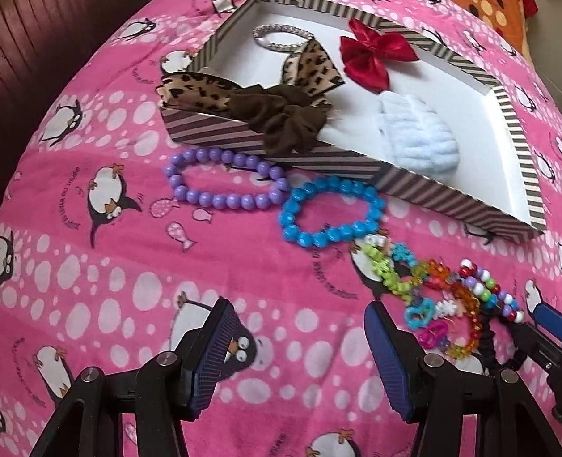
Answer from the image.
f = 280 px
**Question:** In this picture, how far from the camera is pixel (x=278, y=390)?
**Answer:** 14.0 cm.

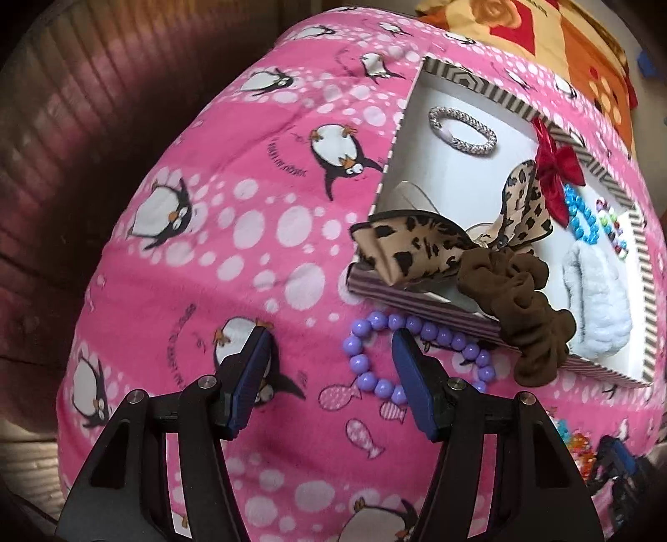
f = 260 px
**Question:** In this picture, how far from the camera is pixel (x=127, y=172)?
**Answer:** 24.1 cm.

